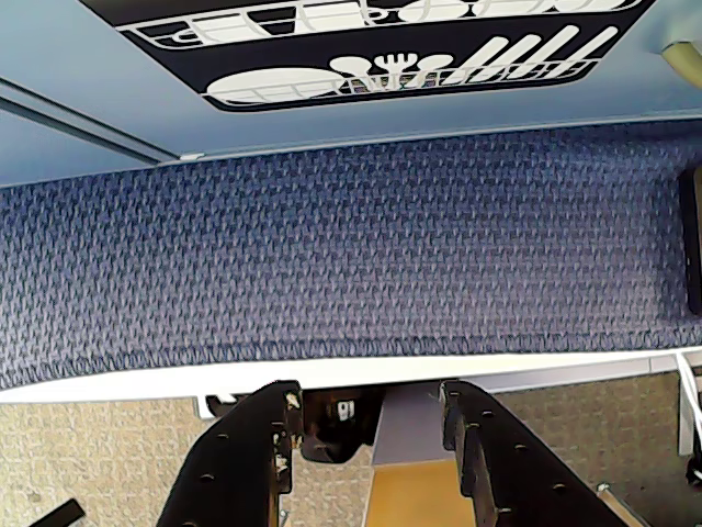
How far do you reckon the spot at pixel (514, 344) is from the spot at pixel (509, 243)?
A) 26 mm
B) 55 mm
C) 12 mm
B)
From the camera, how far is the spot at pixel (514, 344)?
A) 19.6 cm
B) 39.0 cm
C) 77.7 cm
B)
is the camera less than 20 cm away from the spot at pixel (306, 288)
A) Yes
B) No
B)
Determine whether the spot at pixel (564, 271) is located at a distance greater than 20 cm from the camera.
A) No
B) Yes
B)
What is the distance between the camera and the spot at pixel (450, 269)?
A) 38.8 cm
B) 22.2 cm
A)
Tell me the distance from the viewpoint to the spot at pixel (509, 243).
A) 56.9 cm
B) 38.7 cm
B)
